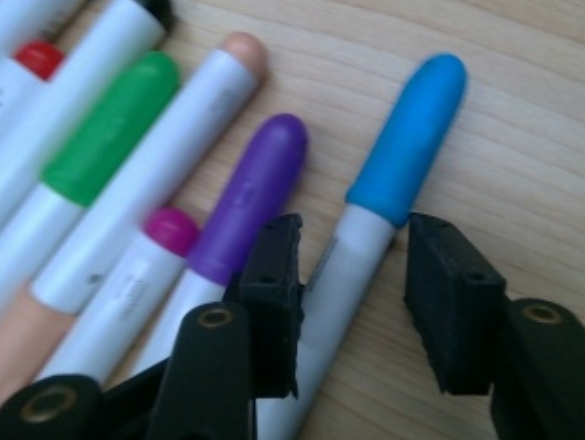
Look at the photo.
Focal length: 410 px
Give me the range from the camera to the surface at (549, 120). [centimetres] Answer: ~11.2 centimeters.
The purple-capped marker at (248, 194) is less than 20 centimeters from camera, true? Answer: Yep.
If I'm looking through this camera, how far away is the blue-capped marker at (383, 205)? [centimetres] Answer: ~10.5 centimeters.
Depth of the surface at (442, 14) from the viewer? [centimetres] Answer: ~12.0 centimeters.
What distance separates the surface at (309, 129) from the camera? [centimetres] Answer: ~12.1 centimeters.
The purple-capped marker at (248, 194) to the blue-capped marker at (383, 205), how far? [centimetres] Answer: ~3.5 centimeters.
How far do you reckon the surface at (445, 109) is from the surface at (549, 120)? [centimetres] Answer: ~3.3 centimeters.
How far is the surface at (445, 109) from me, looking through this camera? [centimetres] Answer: ~10.7 centimeters.
